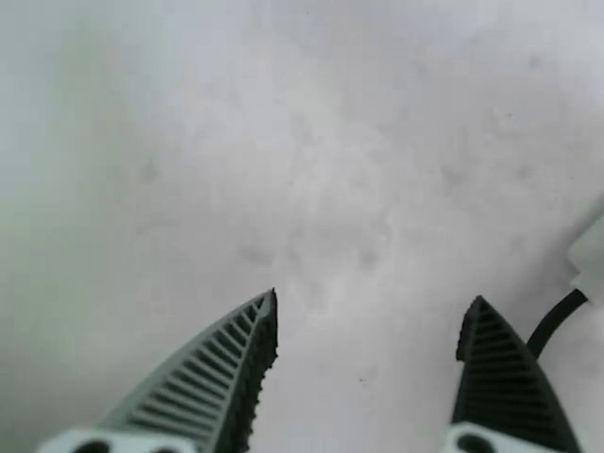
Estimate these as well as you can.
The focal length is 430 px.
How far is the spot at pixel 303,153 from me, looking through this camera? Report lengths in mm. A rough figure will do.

155mm

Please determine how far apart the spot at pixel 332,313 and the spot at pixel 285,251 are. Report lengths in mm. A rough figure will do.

28mm

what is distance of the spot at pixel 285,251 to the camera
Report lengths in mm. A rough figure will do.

155mm

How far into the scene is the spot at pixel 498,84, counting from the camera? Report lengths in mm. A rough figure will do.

151mm

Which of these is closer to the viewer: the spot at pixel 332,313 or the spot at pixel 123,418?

the spot at pixel 123,418

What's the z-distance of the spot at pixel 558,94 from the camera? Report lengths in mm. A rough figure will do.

147mm

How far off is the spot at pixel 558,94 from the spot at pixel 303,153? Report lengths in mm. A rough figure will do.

89mm

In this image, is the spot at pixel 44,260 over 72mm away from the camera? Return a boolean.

true

